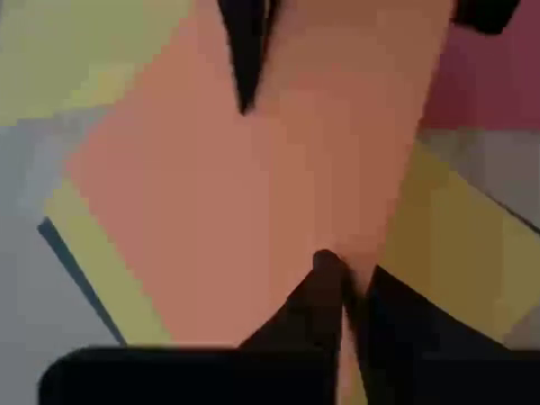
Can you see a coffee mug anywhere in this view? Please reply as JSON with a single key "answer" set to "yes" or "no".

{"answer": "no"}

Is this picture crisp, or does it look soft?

It looks soft and blurry, without crisp detail.

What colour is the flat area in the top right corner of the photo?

It is a deep red or magenta.

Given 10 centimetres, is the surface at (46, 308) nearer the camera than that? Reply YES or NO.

NO

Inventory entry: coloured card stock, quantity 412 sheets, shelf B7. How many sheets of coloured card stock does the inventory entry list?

The entry lists 412 sheets.

